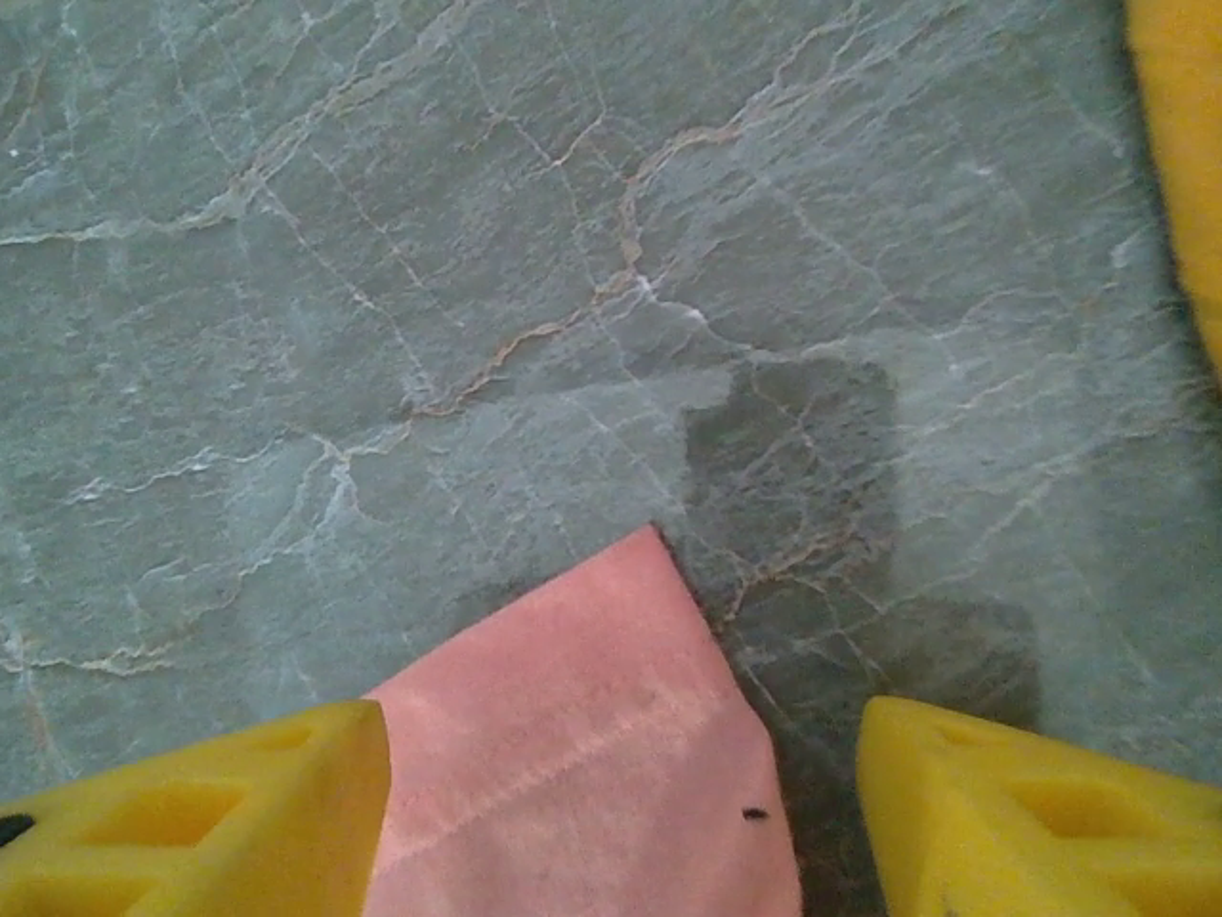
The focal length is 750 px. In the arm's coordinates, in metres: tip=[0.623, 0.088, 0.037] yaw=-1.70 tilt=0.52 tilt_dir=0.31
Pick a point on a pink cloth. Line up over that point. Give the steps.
Pink cloth: pixel (583, 753)
Spot straight below the gripper: (629, 721)
Error right in the image ~ -0.007 m
Error up in the image ~ -0.004 m
Image right, in the arm's axes = (cos(yaw), sin(yaw)) = (cos(-1.70), sin(-1.70)) = (-0.129, -0.992)
Image up, in the arm's axes = (-sin(yaw), cos(yaw)) = (0.992, -0.129)
Move = error right * image right + error up * image up = -0.007 * (-0.129, -0.992) + (-0.004) * (0.992, -0.129) = (-0.003, 0.007) m
Target = tip + move = (0.623, 0.088) + (-0.003, 0.007) = (0.620, 0.095) m
Distance to move = sqrt((-0.003)**2 + 0.007**2) = 0.008 m
Lined up before moving (within 0.02 m)? 0.008 < 0.02, so yes
